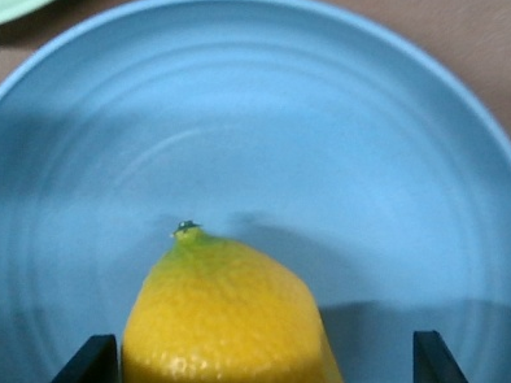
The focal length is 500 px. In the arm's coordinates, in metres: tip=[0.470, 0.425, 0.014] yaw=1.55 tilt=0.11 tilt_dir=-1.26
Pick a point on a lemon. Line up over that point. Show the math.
Lemon: at (232, 381)
Going straight down, the gripper lands at: (267, 339)
Gap right in the image ~ 0.000 m
Gap up in the image ~ 0.013 m (measured parallel to the ground, though from here the point appears below the landing spot)
Image right, in the arm's axes = (cos(yaw), sin(yaw)) = (cos(1.55), sin(1.55)) = (0.021, 1.000)
Image up, in the arm's axes = (-sin(yaw), cos(yaw)) = (-1.000, 0.021)
Move = gap right * image right + gap up * image up = 0.000 * (0.021, 1.000) + 0.013 * (-1.000, 0.021) = (-0.013, 0.000) m
Target = tip + move = (0.470, 0.425) + (-0.013, 0.000) = (0.457, 0.425) m
Length of the move = sqrt((-0.013)**2 + 0.000**2) = 0.013 m
Lined up to begin with (within 0.02 m)? 0.013 < 0.02, so yes
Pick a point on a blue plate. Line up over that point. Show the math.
Blue plate: at (273, 118)
Going straight down, the gripper lands at: (267, 339)
Gap right in the image ~ 0.004 m
Gap up in the image ~ 0.071 m
Image right, in the arm's axes = (cos(yaw), sin(yaw)) = (cos(1.55), sin(1.55)) = (0.021, 1.000)
Image up, in the arm's axes = (-sin(yaw), cos(yaw)) = (-1.000, 0.021)
Move = gap right * image right + gap up * image up = 0.004 * (0.021, 1.000) + 0.071 * (-1.000, 0.021) = (-0.071, 0.005) m
Target = tip + move = (0.470, 0.425) + (-0.071, 0.005) = (0.399, 0.430) m
Length of the move = sqrt((-0.071)**2 + 0.005**2) = 0.071 m
Lined up to begin with (within 0.02 m)? 0.071 >= 0.02, so no
